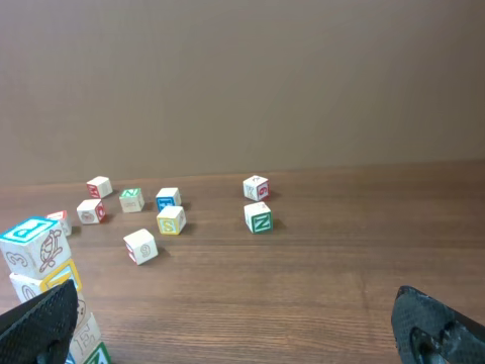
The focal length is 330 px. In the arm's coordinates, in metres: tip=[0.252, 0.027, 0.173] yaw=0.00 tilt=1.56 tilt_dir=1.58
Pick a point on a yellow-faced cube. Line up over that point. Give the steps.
Yellow-faced cube: at (172, 220)
Where the gripper would land: below the image
Gap right in the image ≈ -0.110 m
Gap up in the image ≈ 0.324 m
Image right, in the arm's axes = (cos(yaw), sin(yaw)) = (cos(0.00), sin(0.00)) = (1.000, 0.000)
Image up, in the arm's axes = (-sin(yaw), cos(yaw)) = (0.000, 1.000)
Move = gap right × image right + gap up × image up = -0.110 × (1.000, 0.000) + 0.324 × (0.000, 1.000) = (-0.110, 0.324) m
Goal = tip + move = (0.252, 0.027) + (-0.110, 0.324) = (0.142, 0.351) m
Distance to move = √((-0.110)² + 0.324²) = 0.342 m
Lined up to begin with (within 0.02 m)? 0.342 ≥ 0.02, so no
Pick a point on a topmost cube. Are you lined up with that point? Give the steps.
Topmost cube: at (255, 185)
Where the gripper would land: below the image
Gap right in the image ≈ 0.011 m
Gap up in the image ≈ 0.404 m
Image right, in the arm's axes = (cos(yaw), sin(yaw)) = (cos(0.00), sin(0.00)) = (1.000, 0.000)
Image up, in the arm's axes = (-sin(yaw), cos(yaw)) = (0.000, 1.000)
Move = gap right × image right + gap up × image up = 0.011 × (1.000, 0.000) + 0.404 × (0.000, 1.000) = (0.011, 0.404) m
Goal = tip + move = (0.252, 0.027) + (0.011, 0.404) = (0.263, 0.431) m
Distance to move = √(0.011² + 0.404²) = 0.404 m
Lined up (within 0.02 m)? 0.404 ≥ 0.02, so no
